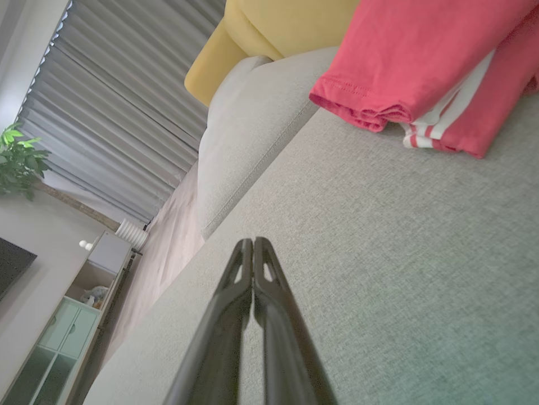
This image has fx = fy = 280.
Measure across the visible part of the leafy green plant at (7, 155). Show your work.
Real size ≈ 70.9 cm
Endpoints: (6, 127), (9, 194)
Apparent size = √((9 − 6)² + (194 − 127)²) = 67 px
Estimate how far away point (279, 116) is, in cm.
59.6
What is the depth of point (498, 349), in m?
0.11
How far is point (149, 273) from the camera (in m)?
2.42
